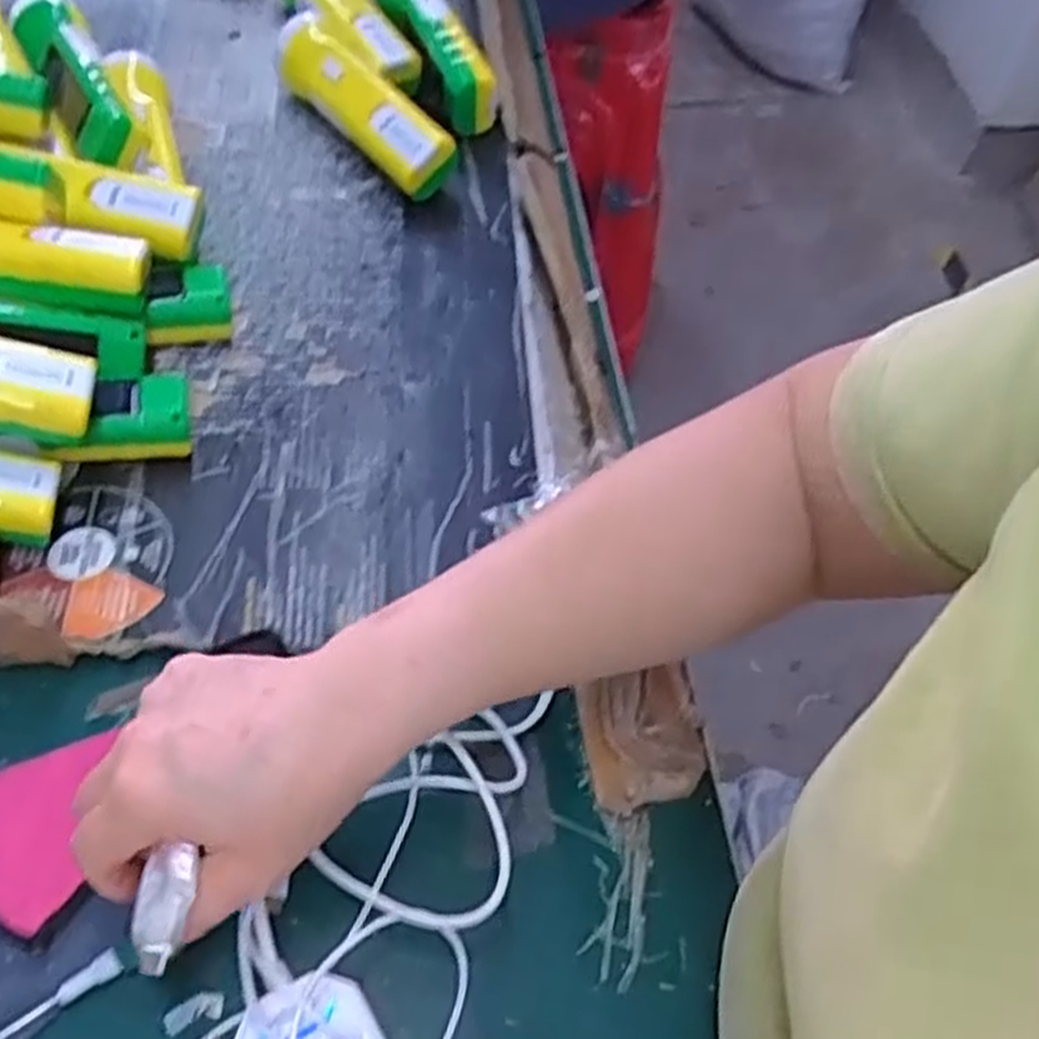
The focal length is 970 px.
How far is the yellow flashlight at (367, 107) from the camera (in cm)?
66.7
